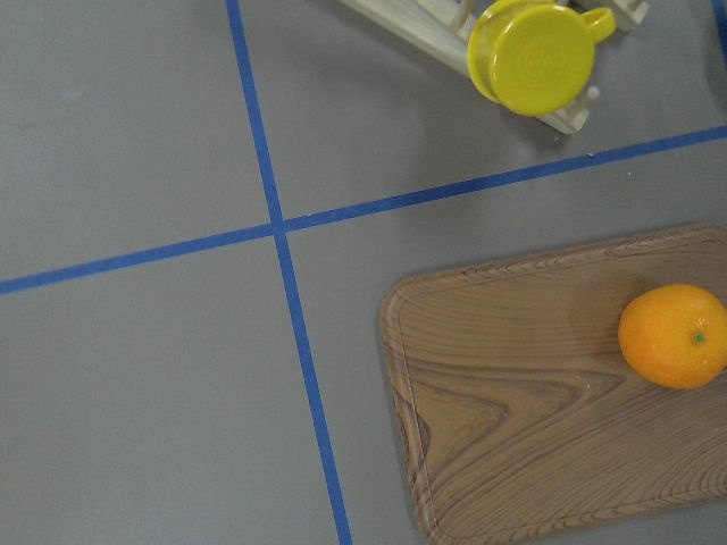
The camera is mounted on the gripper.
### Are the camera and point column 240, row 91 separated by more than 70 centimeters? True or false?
False

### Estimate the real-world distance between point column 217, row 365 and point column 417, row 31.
31.2 centimeters

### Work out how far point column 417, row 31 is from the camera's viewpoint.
41.9 centimeters

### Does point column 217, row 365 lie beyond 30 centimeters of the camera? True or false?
True

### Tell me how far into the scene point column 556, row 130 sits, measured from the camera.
43.9 centimeters

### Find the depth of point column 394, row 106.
43.6 centimeters

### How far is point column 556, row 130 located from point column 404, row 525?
34.7 centimeters

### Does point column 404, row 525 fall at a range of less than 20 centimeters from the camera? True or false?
False

